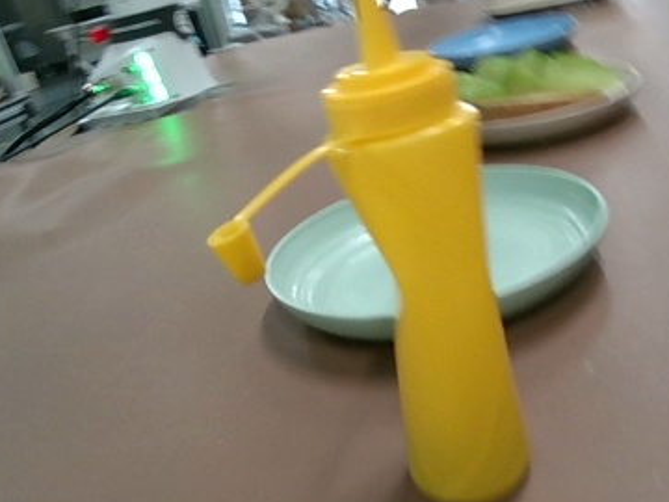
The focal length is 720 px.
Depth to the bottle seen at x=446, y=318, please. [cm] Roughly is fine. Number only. 21
